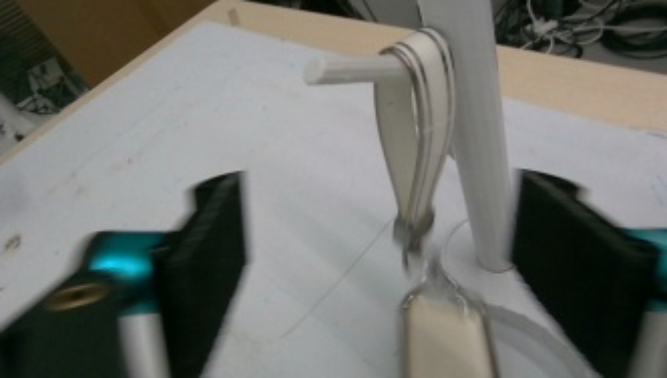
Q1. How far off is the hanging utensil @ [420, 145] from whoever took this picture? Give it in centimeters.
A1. About 13 centimeters.

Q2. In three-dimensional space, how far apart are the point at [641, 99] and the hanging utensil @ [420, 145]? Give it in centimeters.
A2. 24 centimeters

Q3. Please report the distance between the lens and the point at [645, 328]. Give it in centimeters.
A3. Approximately 7 centimeters.

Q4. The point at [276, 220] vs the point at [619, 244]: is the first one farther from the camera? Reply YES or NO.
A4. YES

